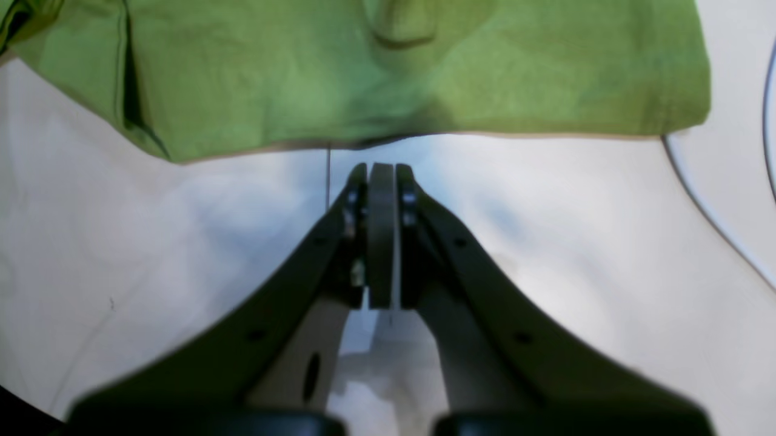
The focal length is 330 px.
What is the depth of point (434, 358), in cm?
16.8
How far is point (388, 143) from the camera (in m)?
0.17
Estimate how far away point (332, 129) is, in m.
0.17
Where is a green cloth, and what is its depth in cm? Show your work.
Pixel: (214, 77)
Edge pixels: (48, 80), (709, 80)
Span in the image = 709 - 48 = 661 px
Actual span ≈ 33.5 cm
Depth = focal length · actual span / span in the image = 330 · 33.5 / 661 = 16.7 cm
